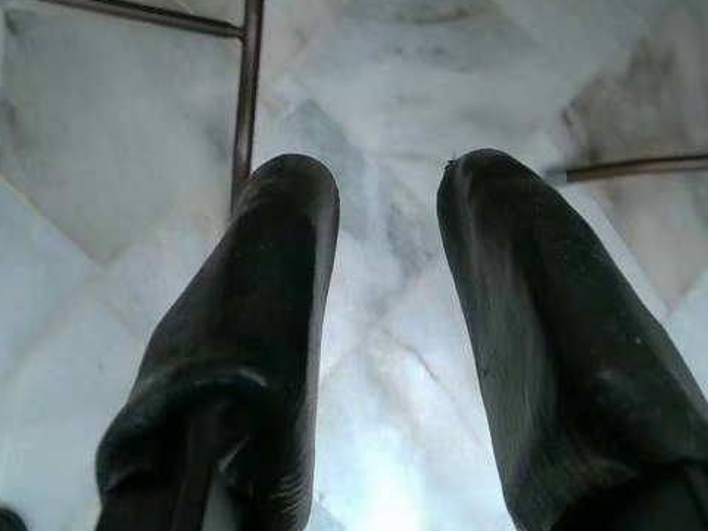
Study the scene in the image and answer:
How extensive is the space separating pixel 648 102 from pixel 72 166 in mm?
810

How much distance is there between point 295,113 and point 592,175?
0.433 m

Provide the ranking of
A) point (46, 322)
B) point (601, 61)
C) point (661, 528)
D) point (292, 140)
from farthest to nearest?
point (601, 61)
point (292, 140)
point (46, 322)
point (661, 528)

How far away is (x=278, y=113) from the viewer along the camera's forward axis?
76.9cm

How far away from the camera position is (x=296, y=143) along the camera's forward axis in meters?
0.764

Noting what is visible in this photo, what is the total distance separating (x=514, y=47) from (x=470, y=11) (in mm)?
85

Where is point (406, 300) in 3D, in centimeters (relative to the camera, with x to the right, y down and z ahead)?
(6.6, 4.5, 75.2)

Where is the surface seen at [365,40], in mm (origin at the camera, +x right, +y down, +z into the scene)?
(15, -315, 818)

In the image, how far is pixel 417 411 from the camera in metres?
0.729

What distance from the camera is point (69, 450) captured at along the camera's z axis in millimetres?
649

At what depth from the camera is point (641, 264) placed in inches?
32.67

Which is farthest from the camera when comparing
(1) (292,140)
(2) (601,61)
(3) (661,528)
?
(2) (601,61)

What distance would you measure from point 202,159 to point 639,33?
69.4cm

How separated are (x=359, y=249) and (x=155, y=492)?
0.659 meters

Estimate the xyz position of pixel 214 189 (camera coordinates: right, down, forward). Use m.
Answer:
(-0.173, -0.094, 0.730)

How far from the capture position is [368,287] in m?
0.745

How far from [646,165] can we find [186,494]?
91.3 cm

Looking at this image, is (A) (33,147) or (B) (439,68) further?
(B) (439,68)

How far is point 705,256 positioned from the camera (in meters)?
0.852

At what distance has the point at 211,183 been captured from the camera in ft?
2.396

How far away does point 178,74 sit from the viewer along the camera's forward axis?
0.754 meters

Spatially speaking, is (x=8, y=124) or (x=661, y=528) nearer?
(x=661, y=528)

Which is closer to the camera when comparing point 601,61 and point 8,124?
point 8,124
